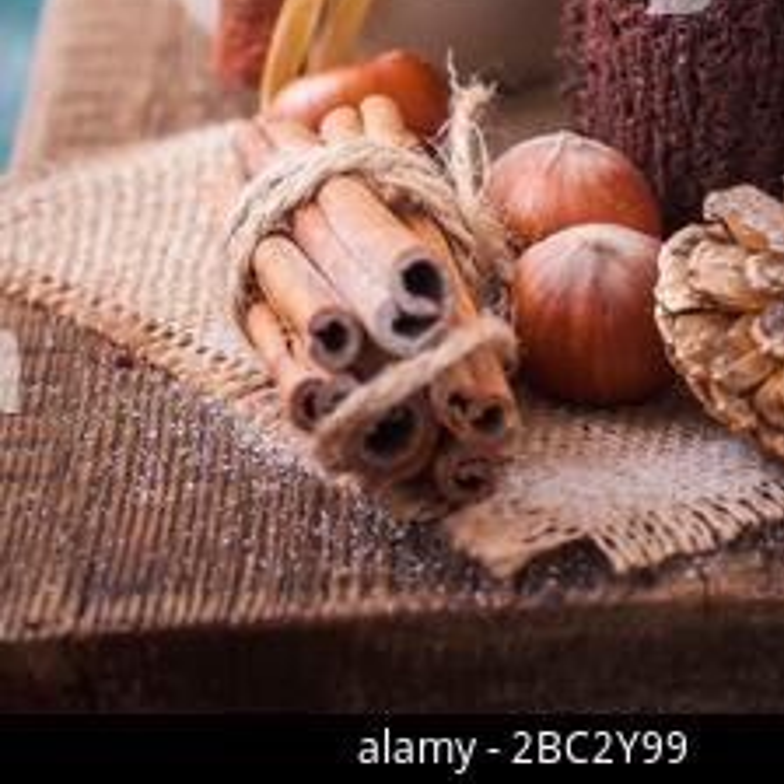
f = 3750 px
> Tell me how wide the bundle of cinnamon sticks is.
2.7 centimetres.
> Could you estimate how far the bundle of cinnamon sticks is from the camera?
45.6 centimetres.
